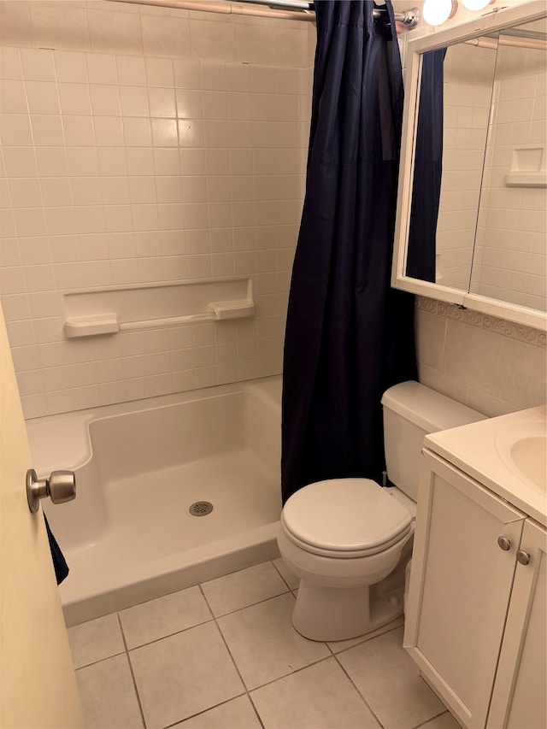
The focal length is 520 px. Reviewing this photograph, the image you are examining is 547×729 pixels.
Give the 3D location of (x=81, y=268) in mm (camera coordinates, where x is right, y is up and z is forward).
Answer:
(-803, 400, 2172)

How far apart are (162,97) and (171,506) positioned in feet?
5.61

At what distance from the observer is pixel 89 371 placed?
2307 millimetres

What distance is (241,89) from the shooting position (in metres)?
2.21

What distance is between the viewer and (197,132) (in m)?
2.19

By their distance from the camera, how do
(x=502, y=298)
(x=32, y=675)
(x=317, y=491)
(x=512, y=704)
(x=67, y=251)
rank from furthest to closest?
(x=67, y=251) → (x=317, y=491) → (x=502, y=298) → (x=512, y=704) → (x=32, y=675)

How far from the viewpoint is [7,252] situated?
6.71ft

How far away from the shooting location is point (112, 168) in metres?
2.10

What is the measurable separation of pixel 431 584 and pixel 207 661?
75cm

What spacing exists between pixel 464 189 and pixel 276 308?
1.23 meters

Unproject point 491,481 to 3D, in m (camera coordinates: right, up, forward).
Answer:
(0.45, -0.24, 1.08)

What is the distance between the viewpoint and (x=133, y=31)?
2.01 m

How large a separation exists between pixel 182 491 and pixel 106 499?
13.1 inches

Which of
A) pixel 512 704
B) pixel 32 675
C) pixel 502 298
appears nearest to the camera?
pixel 32 675

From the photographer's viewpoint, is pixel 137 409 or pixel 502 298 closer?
pixel 502 298

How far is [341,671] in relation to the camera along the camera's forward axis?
1.56 metres

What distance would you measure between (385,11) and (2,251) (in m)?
1.61

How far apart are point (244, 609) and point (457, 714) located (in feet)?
2.43

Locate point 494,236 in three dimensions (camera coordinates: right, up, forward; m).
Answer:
(0.62, 0.36, 1.45)

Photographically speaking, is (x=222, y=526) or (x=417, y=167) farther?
(x=222, y=526)

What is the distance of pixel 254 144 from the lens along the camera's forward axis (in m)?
2.30

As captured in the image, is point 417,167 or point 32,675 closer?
point 32,675

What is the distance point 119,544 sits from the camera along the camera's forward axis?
6.71 feet
